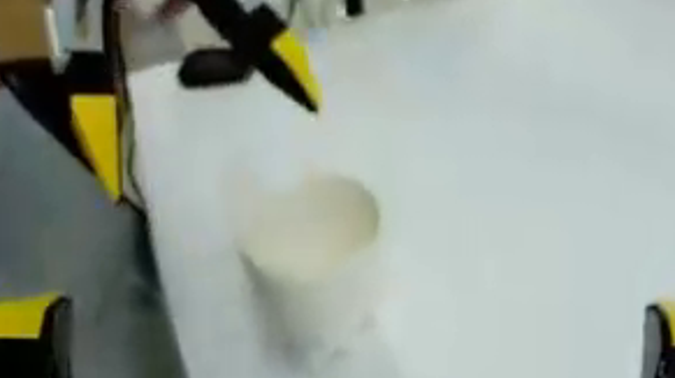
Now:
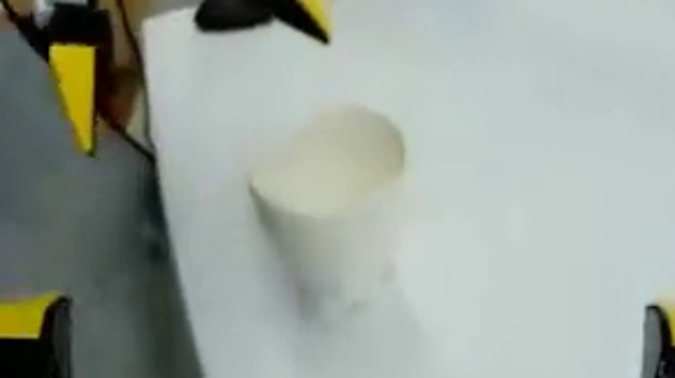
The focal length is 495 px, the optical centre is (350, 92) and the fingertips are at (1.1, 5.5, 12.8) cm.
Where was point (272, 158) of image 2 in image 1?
[256, 223]
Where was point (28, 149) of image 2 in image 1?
[29, 208]
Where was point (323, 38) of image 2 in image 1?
[307, 102]
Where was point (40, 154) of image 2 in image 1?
[38, 209]
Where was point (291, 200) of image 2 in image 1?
[275, 264]
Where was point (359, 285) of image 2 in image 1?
[341, 336]
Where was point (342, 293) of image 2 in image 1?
[325, 344]
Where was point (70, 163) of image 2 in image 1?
[67, 217]
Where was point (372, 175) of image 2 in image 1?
[348, 241]
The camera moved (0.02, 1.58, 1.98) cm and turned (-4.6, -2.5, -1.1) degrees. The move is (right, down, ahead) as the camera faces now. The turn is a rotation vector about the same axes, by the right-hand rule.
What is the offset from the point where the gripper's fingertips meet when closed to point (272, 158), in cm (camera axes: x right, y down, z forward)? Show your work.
Same point in image 1: (256, 223)
Lens distortion: too large to triangulate
Estimated depth ≈ 21.9 cm
Right of the camera = (x − centre x) × depth / focal length = (272 − 350) × 21.9 / 495 = -3.5 cm
Down from the camera = (y − centre y) × depth / focal length = (158 − 92) × 21.9 / 495 = 2.9 cm
From the fingertips = (right, down, depth) − fingertips = (-3.5, 2.9, 21.9) − (1.1, 5.5, 12.8) = (-4.6, -2.6, 9.1) cm
Between the fingers? no
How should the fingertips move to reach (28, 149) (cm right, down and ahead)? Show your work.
Same point in image 1: (29, 208)
Lens distortion: too large to triangulate
Estimated depth ≈ 26.5 cm
Right of the camera ≈ -20.5 cm
Down from the camera ≈ 3.7 cm
From the fingertips = (right, down, depth) − fingertips = (-20.5, 3.7, 26.5) − (1.1, 5.5, 12.8) = (-21.6, -1.8, 13.7) cm
Between the fingers? no
